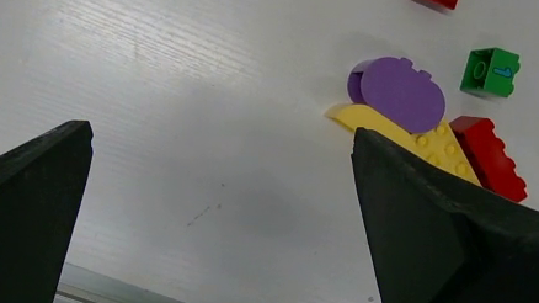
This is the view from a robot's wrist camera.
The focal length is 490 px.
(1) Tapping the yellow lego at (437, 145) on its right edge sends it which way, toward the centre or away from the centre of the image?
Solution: toward the centre
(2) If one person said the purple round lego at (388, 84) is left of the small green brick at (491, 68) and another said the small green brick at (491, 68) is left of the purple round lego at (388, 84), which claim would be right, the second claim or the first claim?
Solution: the first claim
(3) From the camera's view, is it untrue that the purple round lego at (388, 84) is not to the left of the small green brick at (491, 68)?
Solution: yes
